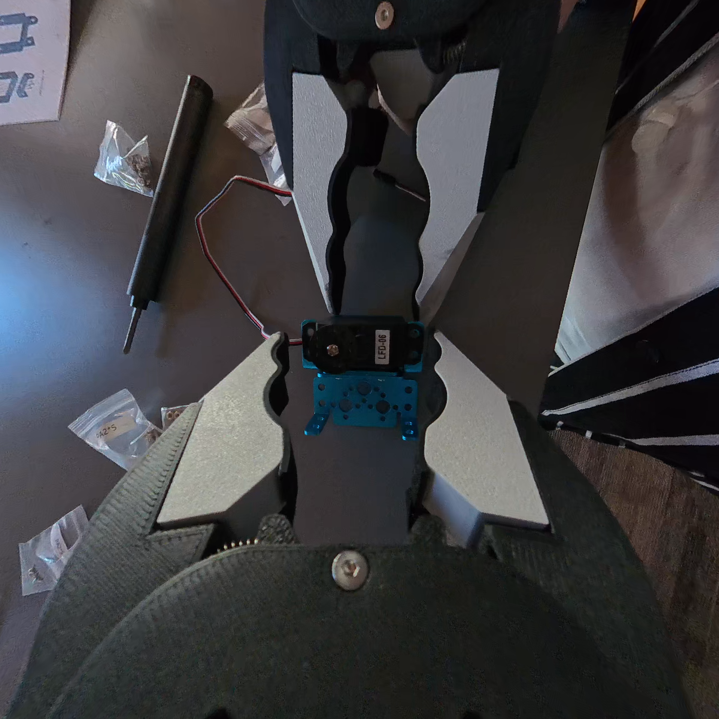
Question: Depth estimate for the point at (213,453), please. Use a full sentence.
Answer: The camera is separated from the point at (213,453) by 75 mm.

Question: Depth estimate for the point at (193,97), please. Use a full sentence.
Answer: The camera is separated from the point at (193,97) by 202 mm.

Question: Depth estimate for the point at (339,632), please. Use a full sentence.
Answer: The camera is separated from the point at (339,632) by 43 mm.

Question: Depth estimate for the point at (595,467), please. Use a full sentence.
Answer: The camera is separated from the point at (595,467) by 1055 mm.

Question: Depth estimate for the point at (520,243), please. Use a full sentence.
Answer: The camera is separated from the point at (520,243) by 166 mm.

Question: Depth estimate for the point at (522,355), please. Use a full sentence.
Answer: The camera is separated from the point at (522,355) by 161 mm.

